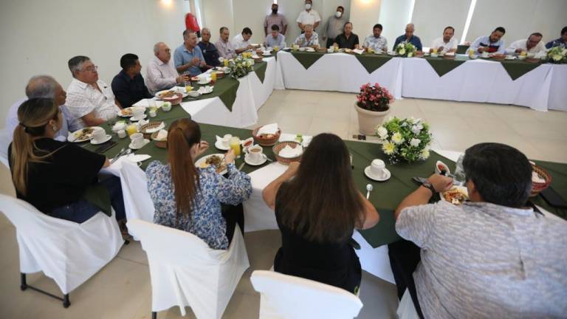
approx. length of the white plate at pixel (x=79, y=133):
0.27 meters.
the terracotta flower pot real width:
0.41 meters.
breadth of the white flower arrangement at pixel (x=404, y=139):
0.34 meters.
